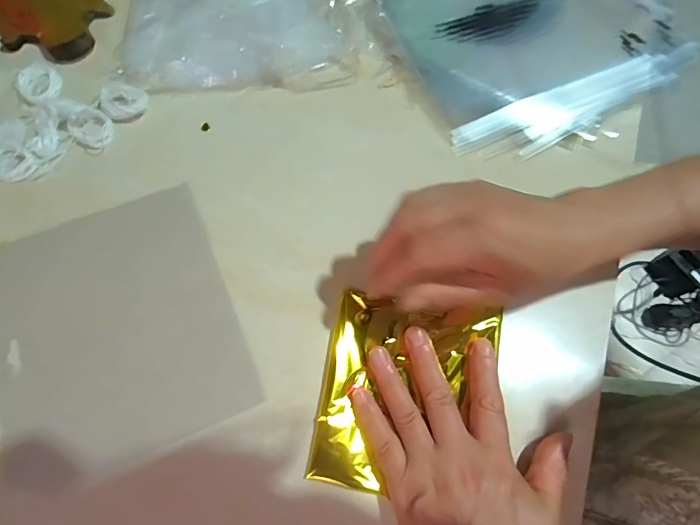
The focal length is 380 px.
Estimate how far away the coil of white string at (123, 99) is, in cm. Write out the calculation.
Endpoints: (97, 101), (148, 101)
True size ≈ 4.5 cm
Size in pixels = 148 - 97 = 51 px
Distance = focal length · true size / size in pixels = 380 · 4.5 / 51 = 33.5 cm
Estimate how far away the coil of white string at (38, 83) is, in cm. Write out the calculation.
Endpoints: (14, 83), (62, 83)
True size ≈ 4.3 cm
Size in pixels = 62 - 14 = 48 px
Distance = focal length · true size / size in pixels = 380 · 4.3 / 48 = 34.0 cm
